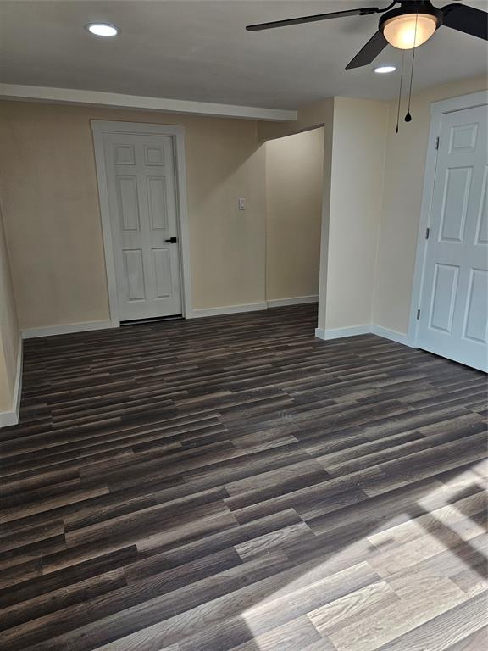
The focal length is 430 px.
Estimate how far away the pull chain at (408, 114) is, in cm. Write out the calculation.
Edge pixels: (415, 15), (408, 122)
Actual size ~ 38.2 cm
Size in pixels = sqrt((415 - 408)**2 + (122 - 15)**2) = 107 px
Depth = focal length * actual size / size in pixels = 430 * 38.2 / 107 = 153.5 cm
